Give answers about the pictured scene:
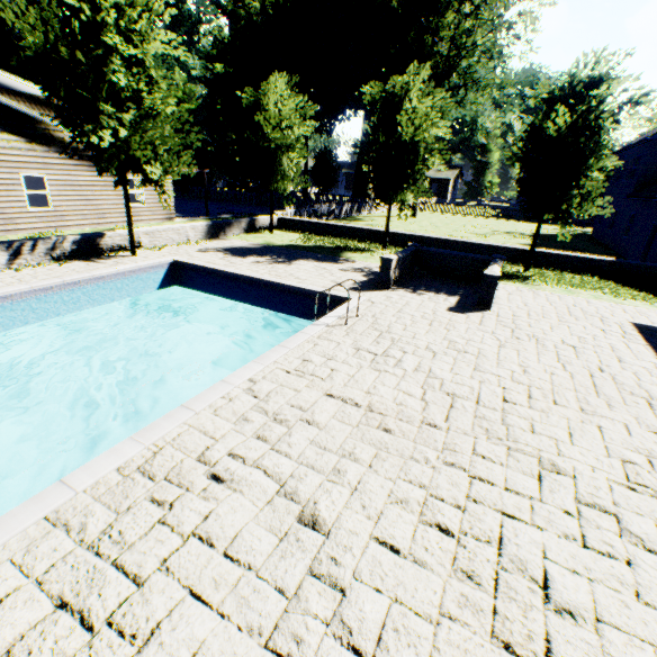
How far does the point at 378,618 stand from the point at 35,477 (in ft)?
21.6

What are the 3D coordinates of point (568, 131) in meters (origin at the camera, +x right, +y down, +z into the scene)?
(8.55, -7.04, 12.83)

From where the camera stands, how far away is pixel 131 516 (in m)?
3.64

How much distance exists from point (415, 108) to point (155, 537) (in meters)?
18.2

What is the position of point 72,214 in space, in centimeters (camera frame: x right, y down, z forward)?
(-1273, -570, 1767)

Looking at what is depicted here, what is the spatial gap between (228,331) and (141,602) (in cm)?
1099

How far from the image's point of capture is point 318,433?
5.02m

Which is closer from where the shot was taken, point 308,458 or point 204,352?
point 308,458

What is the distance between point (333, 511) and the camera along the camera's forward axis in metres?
3.88

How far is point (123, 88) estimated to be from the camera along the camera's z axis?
36.4 feet

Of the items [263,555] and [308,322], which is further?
[308,322]

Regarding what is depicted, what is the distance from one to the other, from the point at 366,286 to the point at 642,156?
2437cm

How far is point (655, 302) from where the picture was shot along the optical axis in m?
12.7

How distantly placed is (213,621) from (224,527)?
0.83 metres

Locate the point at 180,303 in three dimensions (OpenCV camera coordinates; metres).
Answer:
(-5.89, -1.02, 14.24)

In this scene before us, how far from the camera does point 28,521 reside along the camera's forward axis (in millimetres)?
3450

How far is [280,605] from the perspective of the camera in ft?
9.86

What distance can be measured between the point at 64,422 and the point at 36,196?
2452 centimetres

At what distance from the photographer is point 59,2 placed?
398 inches

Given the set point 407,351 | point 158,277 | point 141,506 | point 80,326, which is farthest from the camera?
point 158,277

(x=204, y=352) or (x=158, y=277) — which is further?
(x=158, y=277)

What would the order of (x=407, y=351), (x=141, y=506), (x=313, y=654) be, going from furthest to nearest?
(x=407, y=351), (x=141, y=506), (x=313, y=654)

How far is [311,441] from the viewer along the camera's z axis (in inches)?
191
